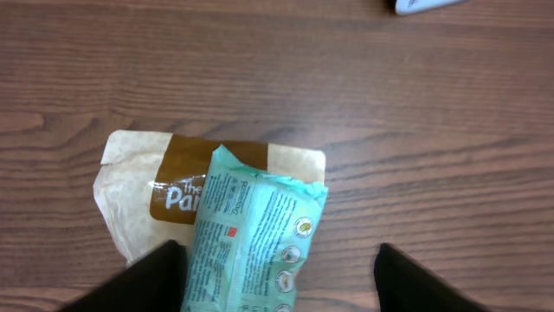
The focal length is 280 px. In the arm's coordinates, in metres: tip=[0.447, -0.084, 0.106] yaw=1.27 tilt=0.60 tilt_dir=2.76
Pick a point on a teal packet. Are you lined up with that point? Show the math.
Teal packet: at (260, 211)
Going straight down, the gripper lands at: (270, 233)
Error right in the image ≈ -0.005 m
Error up in the image ≈ 0.012 m
Image right, in the arm's axes = (cos(yaw), sin(yaw)) = (cos(1.27), sin(1.27)) = (0.296, 0.955)
Image up, in the arm's axes = (-sin(yaw), cos(yaw)) = (-0.955, 0.296)
Move = error right · image right + error up · image up = -0.005 · (0.296, 0.955) + 0.012 · (-0.955, 0.296) = (-0.013, -0.001) m
Target = tip + move = (0.447, -0.084) + (-0.013, -0.001) = (0.434, -0.085) m
Distance to move = √((-0.013)² + (-0.001)²) = 0.013 m
Lined up (within 0.02 m)? 0.013 < 0.02, so yes
